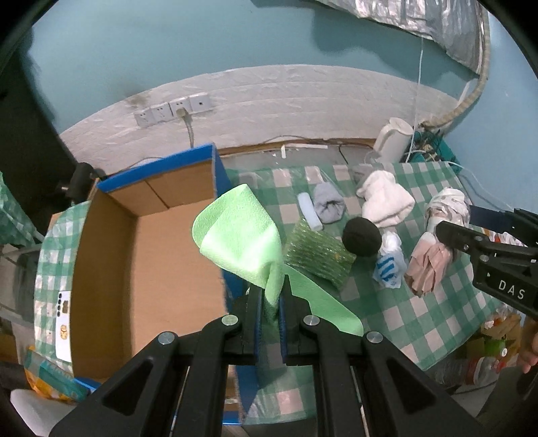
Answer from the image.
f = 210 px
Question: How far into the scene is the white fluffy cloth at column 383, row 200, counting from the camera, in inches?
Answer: ~11.3 inches

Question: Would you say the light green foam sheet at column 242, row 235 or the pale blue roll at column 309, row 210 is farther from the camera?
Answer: the pale blue roll

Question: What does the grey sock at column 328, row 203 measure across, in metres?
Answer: ~0.049 metres

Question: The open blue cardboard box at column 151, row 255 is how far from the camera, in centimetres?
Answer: ~30.4 centimetres

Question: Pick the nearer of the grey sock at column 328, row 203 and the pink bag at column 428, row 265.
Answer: the pink bag

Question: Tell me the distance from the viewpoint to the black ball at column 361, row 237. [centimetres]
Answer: ~27.9 centimetres

